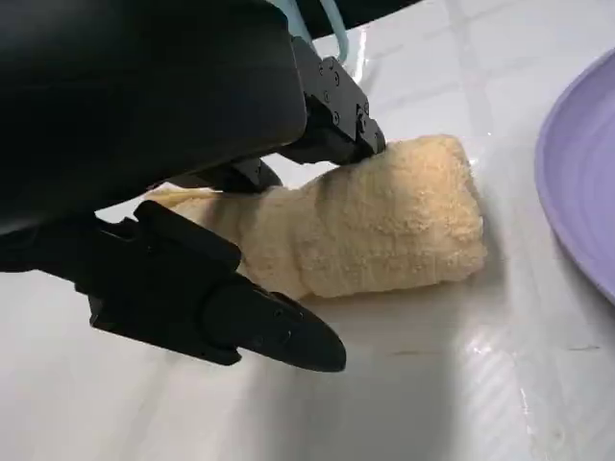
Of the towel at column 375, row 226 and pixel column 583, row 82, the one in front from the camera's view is the towel at column 375, row 226.
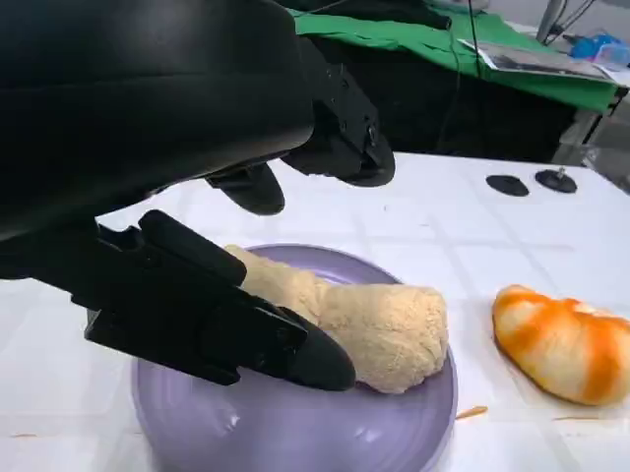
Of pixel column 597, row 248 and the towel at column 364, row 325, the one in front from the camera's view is the towel at column 364, row 325.
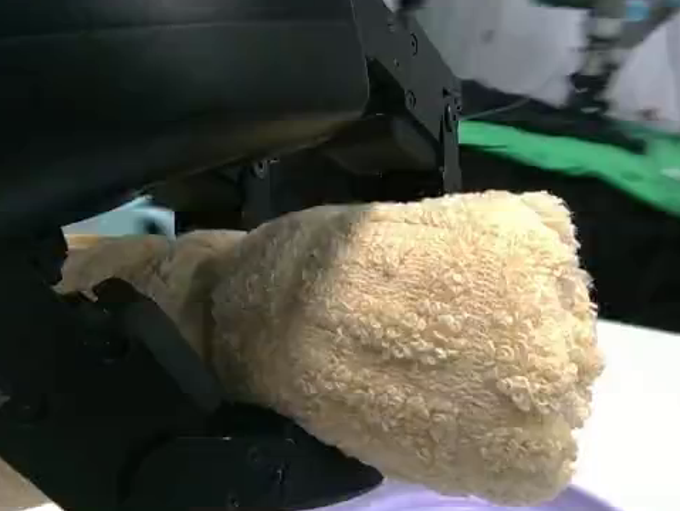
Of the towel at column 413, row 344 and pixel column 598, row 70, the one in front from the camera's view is the towel at column 413, row 344.
